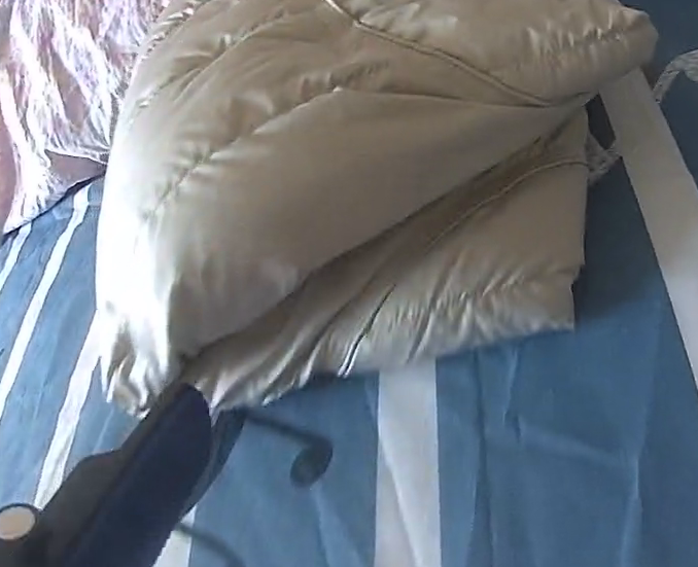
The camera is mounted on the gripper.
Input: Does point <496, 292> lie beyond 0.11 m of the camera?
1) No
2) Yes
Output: 2
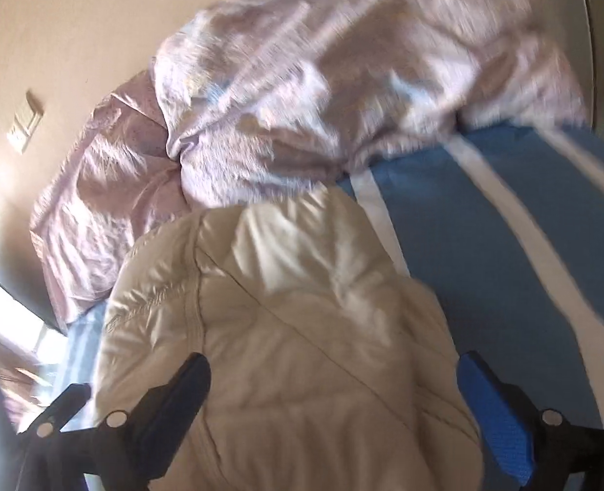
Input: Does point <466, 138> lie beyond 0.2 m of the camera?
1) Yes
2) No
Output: 1
